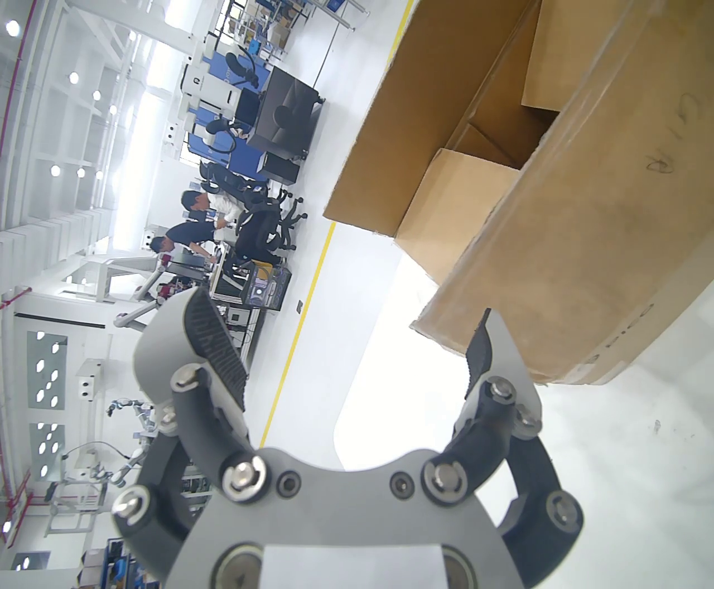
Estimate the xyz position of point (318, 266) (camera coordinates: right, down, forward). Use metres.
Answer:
(-0.269, -0.279, 2.399)

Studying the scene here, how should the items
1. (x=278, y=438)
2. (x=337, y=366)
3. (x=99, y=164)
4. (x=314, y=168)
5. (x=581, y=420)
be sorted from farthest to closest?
(x=99, y=164) → (x=314, y=168) → (x=278, y=438) → (x=337, y=366) → (x=581, y=420)

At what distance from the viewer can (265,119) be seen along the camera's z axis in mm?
3013

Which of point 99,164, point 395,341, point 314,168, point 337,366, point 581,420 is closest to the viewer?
point 581,420

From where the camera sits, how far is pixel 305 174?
3.239m

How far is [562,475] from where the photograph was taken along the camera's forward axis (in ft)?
0.915

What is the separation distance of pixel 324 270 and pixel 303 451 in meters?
1.445

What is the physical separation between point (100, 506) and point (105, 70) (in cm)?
814.4

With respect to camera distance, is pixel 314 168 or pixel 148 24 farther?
pixel 148 24

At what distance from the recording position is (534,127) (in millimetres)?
284

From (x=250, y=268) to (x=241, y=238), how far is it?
0.351 m

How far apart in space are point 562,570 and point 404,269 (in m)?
0.487

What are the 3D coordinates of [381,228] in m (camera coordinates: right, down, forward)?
(0.041, -0.086, 0.333)

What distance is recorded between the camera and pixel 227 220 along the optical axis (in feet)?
9.239

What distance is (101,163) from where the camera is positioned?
18.015 feet

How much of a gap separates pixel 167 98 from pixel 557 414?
8.001 metres

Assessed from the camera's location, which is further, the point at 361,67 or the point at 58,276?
the point at 58,276

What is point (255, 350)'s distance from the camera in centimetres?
356.5

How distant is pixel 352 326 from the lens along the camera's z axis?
70.37 inches

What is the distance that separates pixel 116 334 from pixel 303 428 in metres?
6.148

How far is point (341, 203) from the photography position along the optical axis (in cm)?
29.2

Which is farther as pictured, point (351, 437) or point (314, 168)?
point (314, 168)

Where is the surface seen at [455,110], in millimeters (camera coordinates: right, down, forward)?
(110, -193, 265)
